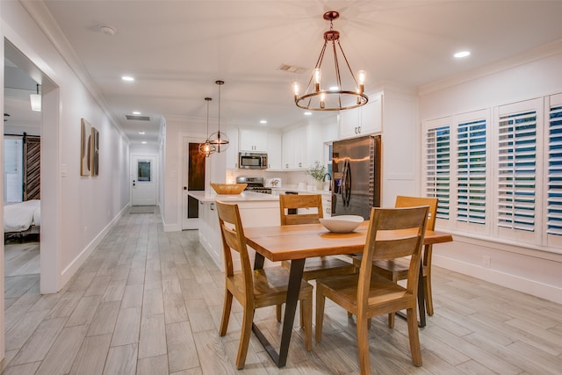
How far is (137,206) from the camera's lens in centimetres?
1130

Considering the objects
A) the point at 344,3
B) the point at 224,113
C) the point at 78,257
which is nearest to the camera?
the point at 344,3

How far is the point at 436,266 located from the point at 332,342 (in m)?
2.53

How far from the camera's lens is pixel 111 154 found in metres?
6.27

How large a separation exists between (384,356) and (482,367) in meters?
0.57

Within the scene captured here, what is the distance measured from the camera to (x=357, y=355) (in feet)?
6.23

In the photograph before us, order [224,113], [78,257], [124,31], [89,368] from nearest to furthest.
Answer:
[89,368]
[124,31]
[78,257]
[224,113]

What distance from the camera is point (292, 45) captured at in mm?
2906

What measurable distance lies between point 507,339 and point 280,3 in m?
2.95

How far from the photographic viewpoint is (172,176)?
624 cm

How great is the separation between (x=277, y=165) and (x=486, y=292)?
531cm

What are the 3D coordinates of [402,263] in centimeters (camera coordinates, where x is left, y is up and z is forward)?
(-100, -63, 243)

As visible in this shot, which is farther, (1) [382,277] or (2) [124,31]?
(2) [124,31]

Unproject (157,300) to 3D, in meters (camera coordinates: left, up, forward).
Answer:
(1.13, -1.04, 2.72)

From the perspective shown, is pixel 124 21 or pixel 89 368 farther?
pixel 124 21

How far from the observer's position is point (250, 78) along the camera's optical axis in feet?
12.7

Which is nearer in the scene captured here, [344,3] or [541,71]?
[344,3]

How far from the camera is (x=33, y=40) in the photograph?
2314 mm

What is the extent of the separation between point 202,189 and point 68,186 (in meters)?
3.34

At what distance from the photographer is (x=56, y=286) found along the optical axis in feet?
9.36

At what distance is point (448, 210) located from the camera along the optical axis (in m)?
3.82

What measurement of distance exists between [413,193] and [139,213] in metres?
7.91

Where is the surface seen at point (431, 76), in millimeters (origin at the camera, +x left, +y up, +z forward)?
(-1904, 1399, 3738)
